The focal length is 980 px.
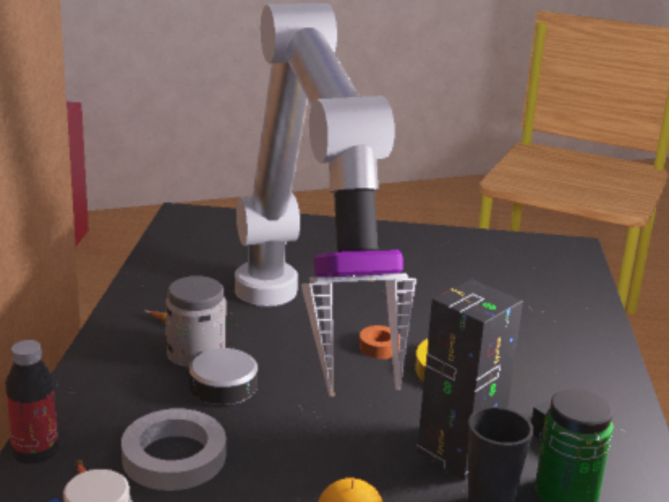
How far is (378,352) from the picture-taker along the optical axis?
1.32m

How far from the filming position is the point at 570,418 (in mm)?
1019

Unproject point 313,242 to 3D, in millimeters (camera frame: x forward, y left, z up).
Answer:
(1646, 35, 15)

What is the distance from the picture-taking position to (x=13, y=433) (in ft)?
3.55

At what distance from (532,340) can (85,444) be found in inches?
24.74

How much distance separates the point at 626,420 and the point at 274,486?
45.4cm

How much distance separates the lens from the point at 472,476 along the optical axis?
40.79 inches

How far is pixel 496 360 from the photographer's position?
1.07m

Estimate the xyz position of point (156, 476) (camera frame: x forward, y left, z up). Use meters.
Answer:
(1.060, 0.191, -0.242)

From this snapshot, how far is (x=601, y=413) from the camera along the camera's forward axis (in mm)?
1030

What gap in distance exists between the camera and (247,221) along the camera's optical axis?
1.38 meters

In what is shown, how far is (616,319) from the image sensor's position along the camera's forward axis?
4.777 ft

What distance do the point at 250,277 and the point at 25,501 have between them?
1.652 ft
